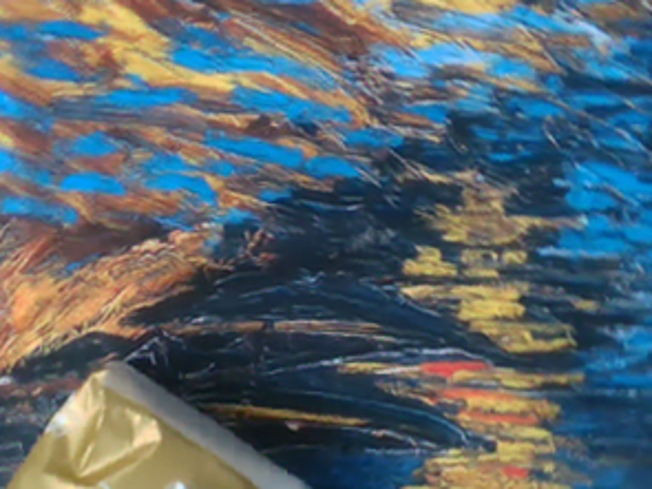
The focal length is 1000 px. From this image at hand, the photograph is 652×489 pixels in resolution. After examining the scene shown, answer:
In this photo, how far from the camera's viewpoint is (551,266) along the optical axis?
1.176ft

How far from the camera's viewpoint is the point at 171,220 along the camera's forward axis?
35.4 centimetres

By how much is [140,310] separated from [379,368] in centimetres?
8.8

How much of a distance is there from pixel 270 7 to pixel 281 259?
0.089 metres

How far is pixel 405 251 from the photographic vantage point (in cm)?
35.7

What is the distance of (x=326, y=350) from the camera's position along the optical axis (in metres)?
0.356

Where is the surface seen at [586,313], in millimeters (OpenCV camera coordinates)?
(93, 24, 359)

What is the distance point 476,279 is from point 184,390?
0.111 meters

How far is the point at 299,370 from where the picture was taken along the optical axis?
1.168ft

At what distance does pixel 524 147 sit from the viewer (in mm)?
358

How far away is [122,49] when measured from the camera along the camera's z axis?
0.353 m

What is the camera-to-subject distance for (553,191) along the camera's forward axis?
359 mm

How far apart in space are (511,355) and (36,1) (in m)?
0.210

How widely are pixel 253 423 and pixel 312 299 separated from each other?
1.94 inches

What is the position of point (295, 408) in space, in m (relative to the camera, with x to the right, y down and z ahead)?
(-0.011, 0.059, 0.356)

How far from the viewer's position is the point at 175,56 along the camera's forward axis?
1.161 feet

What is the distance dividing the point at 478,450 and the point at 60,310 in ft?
0.516

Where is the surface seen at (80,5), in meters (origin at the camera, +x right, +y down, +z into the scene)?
(-0.087, -0.084, 0.353)
